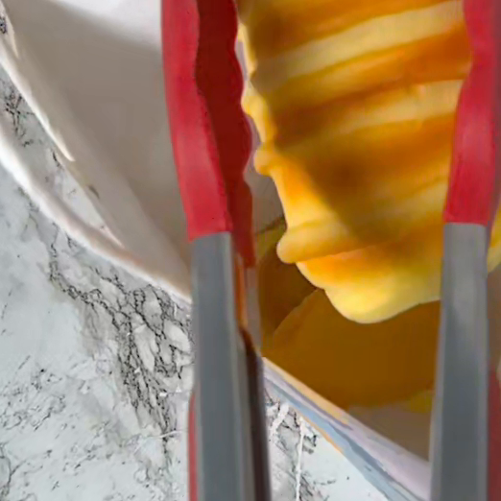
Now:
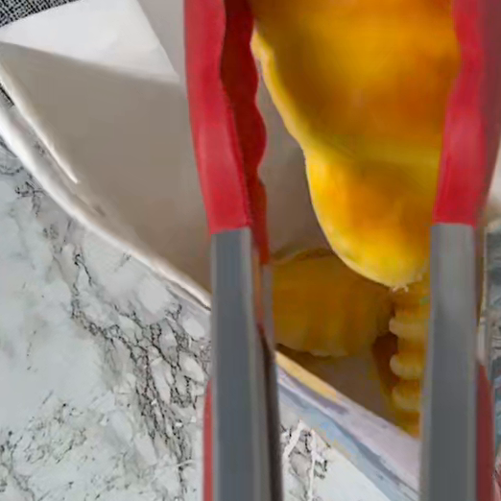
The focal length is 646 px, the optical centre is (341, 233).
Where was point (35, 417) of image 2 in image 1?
[11, 383]
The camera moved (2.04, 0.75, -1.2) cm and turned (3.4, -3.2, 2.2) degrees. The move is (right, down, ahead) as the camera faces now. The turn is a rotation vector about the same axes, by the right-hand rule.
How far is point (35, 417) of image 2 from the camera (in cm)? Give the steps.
Same point in image 1: (11, 383)
Lens distortion: small, but non-square pixels can throw off triangulation
Depth by eye ≈ 45.3 cm
